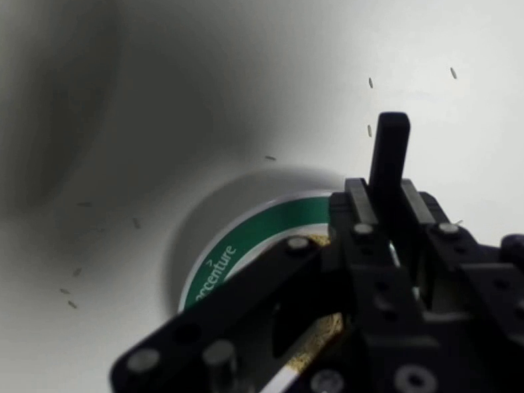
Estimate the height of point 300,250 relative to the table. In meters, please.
0.181
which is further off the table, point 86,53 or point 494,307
point 494,307
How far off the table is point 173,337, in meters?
0.208
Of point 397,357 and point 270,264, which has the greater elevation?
point 397,357
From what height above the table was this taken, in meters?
0.290
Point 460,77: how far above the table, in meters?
0.000
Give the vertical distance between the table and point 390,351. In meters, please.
0.222
